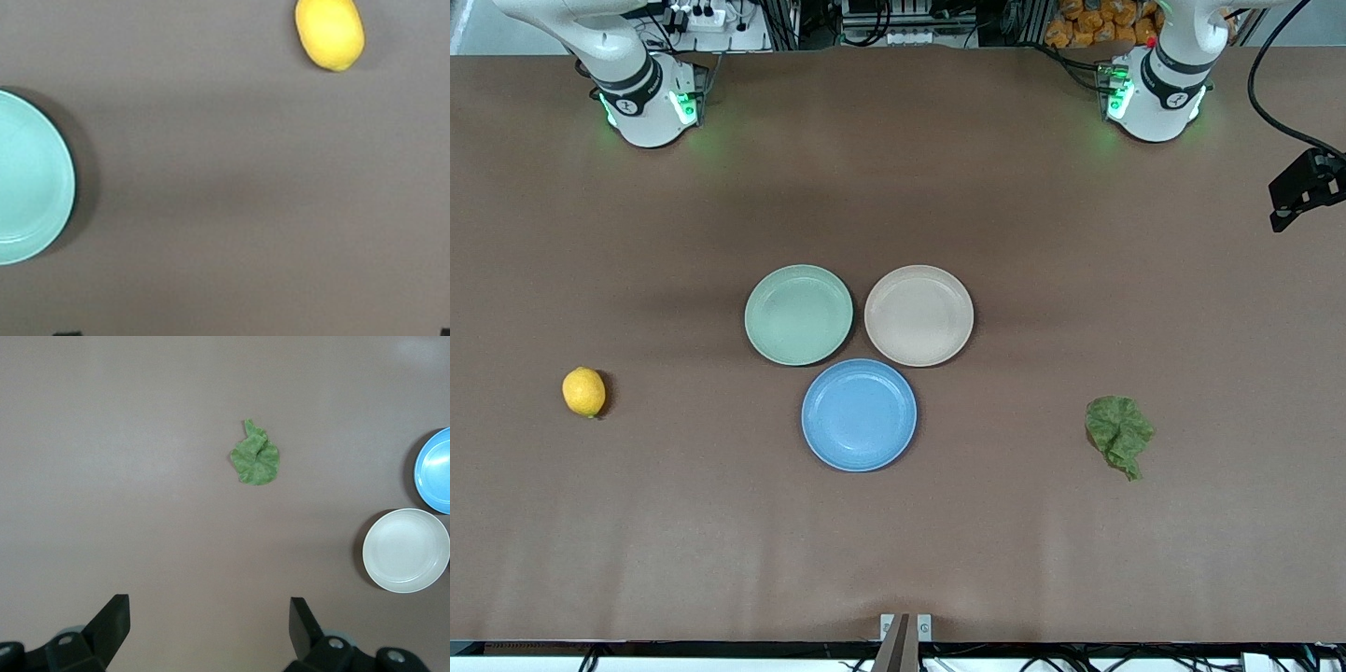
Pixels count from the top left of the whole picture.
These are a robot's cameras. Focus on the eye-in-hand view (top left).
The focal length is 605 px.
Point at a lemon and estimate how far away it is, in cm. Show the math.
Position in the image: (329, 25)
Edges: (296, 33), (359, 17)
Size in the image = √((359 - 296)² + (33 - 17)²) = 65 px
Actual size ≈ 6.2 cm
Distance = focal length × actual size / size in the image = 605 × 6.2 / 65 = 57.7 cm
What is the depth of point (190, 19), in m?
0.617
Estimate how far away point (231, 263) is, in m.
0.667
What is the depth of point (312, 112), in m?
0.630
